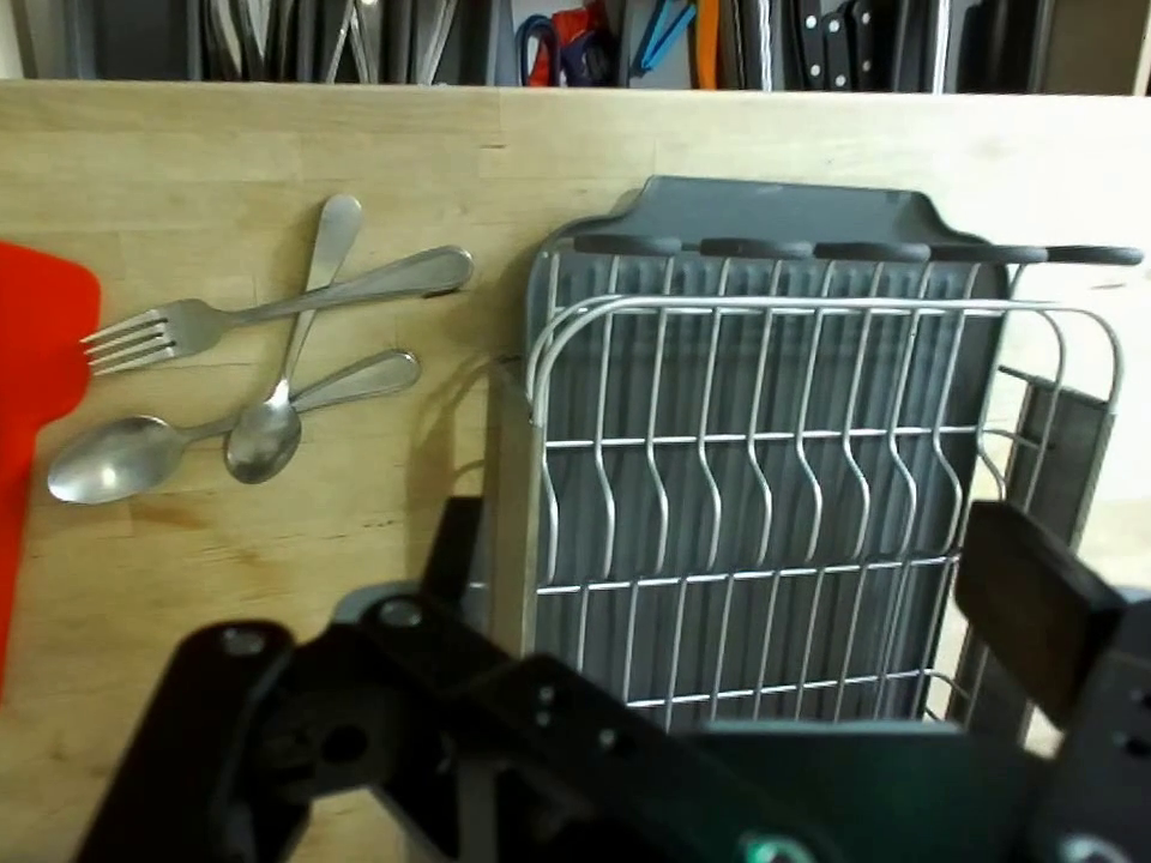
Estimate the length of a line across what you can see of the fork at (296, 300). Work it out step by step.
Physical size ≈ 20.0 cm
Edges: (87, 351), (470, 259)
Size in the image = sqrt((470 - 87)^2 + (351 - 259)^2) = 394 px
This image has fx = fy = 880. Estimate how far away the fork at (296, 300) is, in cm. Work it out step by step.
Distance from the camera = focal length * physical size / size in the image = 880 * 20.0 / 394 = 44.7 cm
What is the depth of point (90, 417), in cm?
45.7
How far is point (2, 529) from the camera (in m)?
0.457
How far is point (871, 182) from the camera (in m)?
0.509
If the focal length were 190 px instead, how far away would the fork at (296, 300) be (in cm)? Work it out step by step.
Distance from the camera = focal length * physical size / size in the image = 190 * 20.0 / 394 = 9.6 cm
